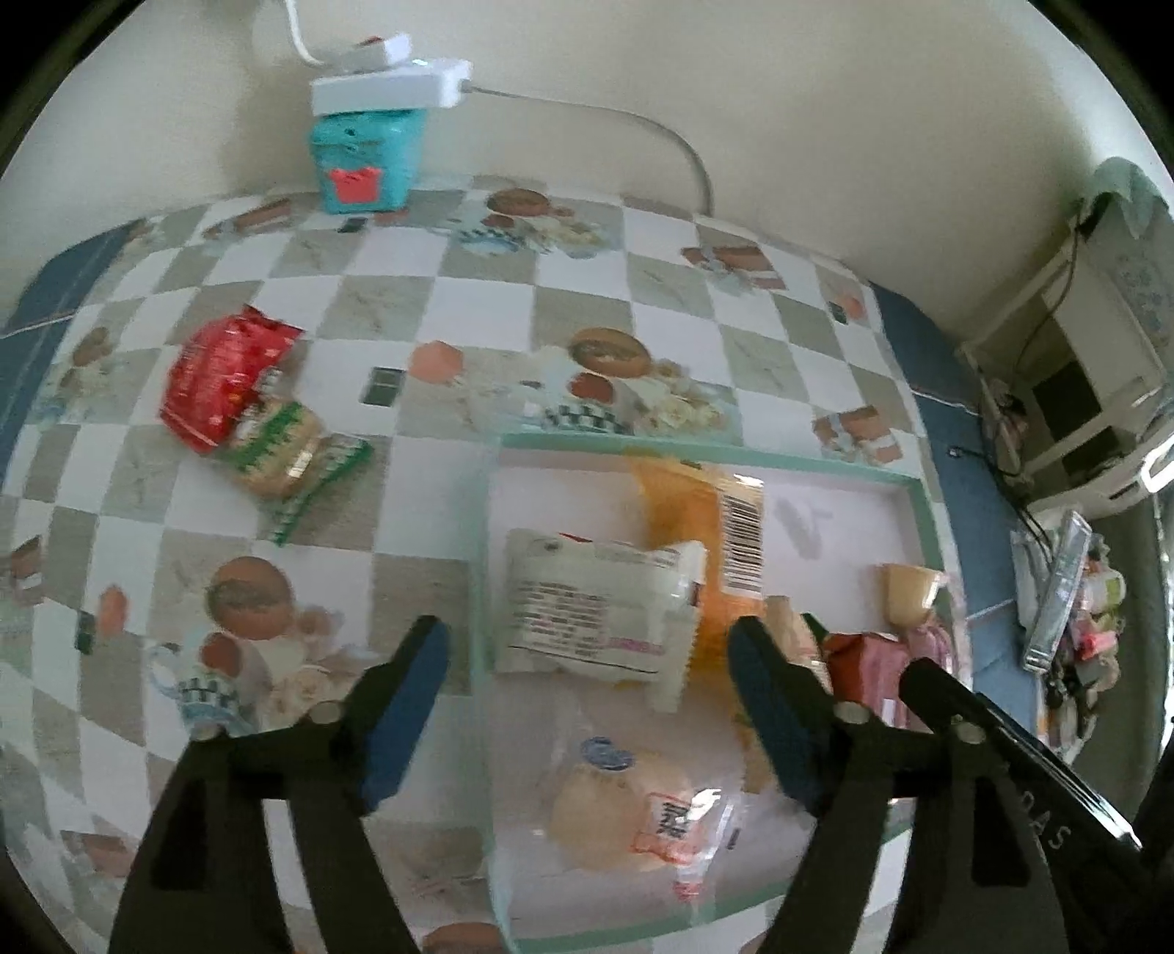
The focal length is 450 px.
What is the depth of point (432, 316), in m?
0.24
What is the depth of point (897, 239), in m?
0.35
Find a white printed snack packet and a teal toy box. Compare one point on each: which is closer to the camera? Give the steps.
White printed snack packet: pixel (601, 610), depth ≈ 16.0 cm
Teal toy box: pixel (365, 153), depth ≈ 21.5 cm
Comparison: 16.0 < 21.5
Answer: white printed snack packet
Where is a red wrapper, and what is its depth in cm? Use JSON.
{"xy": [213, 376], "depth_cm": 16.0}
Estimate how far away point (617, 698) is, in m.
0.19
